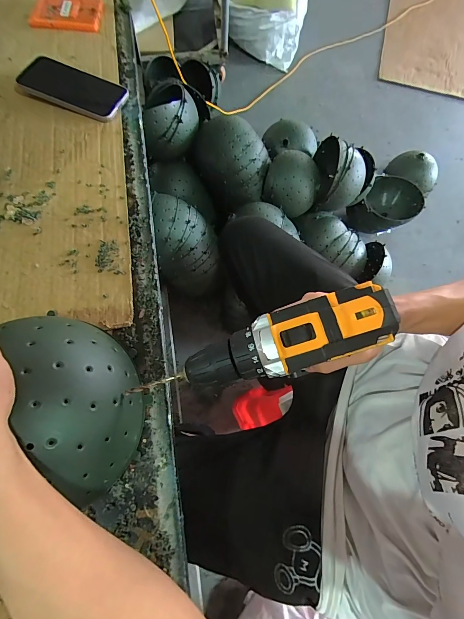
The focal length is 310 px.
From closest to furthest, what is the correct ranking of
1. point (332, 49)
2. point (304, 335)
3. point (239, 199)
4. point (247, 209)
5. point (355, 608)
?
point (304, 335) < point (355, 608) < point (247, 209) < point (239, 199) < point (332, 49)

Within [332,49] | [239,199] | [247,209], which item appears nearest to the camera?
[247,209]

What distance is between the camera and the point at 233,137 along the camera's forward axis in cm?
93.8

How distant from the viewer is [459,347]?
0.329 metres

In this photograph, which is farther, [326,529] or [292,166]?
[292,166]

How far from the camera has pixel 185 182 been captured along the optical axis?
3.348ft

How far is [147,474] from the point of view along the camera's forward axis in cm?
33.1

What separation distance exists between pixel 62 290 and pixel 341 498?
1.423 feet

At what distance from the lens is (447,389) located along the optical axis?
0.315 metres

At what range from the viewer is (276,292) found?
21.37 inches

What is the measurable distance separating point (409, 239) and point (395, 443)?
1217 millimetres

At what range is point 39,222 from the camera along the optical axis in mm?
435

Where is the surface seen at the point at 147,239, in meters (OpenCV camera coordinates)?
(-0.117, -0.096, 0.431)

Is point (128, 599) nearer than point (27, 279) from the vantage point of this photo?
Yes

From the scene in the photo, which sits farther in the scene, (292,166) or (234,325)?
(234,325)

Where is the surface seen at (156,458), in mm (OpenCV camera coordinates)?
(-81, 159, 336)

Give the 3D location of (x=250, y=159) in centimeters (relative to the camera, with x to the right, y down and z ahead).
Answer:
(5.6, -46.2, 96.8)

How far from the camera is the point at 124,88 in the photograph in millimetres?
554

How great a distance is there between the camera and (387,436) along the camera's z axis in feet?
1.193

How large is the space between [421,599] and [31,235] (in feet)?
2.033

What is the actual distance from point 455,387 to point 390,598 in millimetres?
227

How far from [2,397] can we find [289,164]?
95.6cm

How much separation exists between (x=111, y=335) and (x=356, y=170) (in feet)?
2.974
